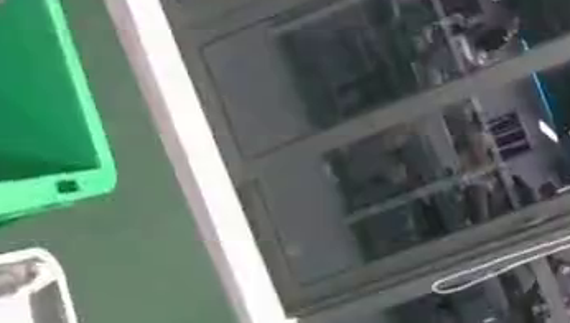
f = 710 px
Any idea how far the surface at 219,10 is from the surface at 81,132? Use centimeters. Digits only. 224.5
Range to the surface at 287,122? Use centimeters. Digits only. 271.3
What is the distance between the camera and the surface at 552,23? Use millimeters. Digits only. 2450
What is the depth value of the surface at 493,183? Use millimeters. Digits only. 2602
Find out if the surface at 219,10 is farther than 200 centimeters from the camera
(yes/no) Yes.
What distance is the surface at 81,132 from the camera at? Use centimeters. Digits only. 45.9
